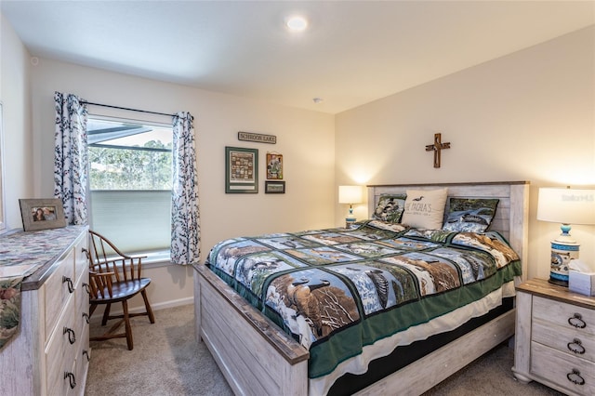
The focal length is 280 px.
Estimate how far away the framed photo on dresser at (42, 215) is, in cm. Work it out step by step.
Edges: (20, 215), (65, 216)
Real size ≈ 31.2 cm
Size in pixels = sqrt((65 - 20)^2 + (216 - 215)^2) = 45 px
Depth = focal length * real size / size in pixels = 280 * 31.2 / 45 = 194.1 cm
